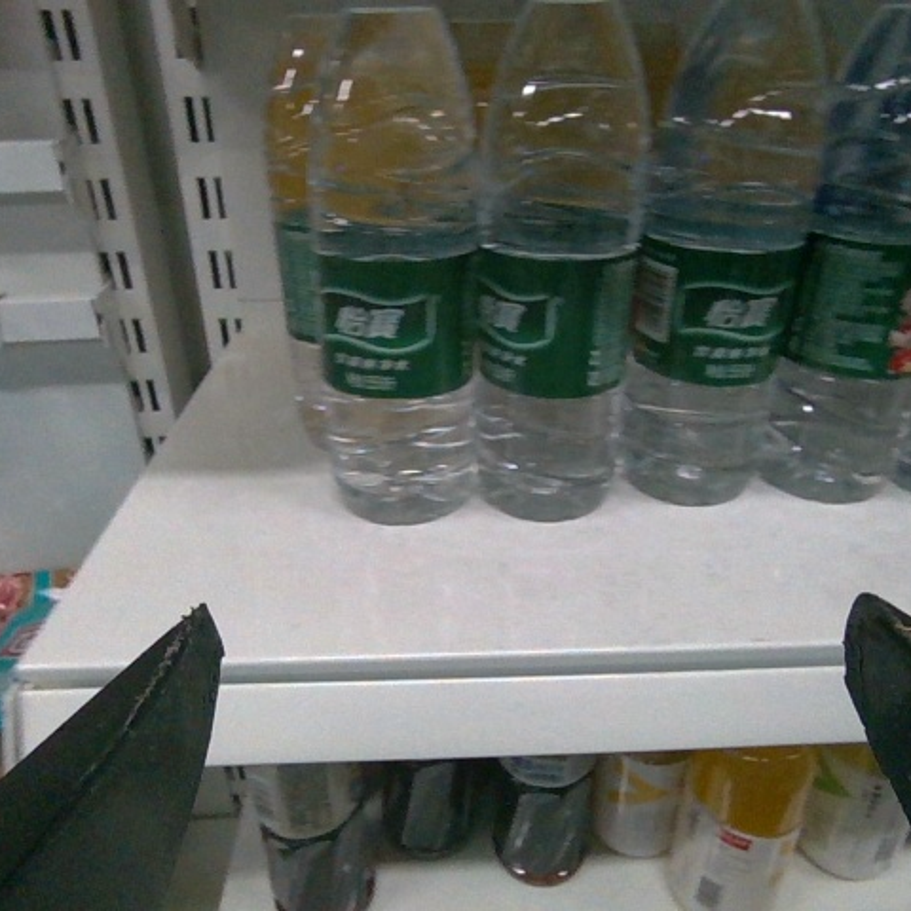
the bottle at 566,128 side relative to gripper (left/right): Right
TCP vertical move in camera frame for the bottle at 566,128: Up
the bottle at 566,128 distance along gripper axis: 21 centimetres
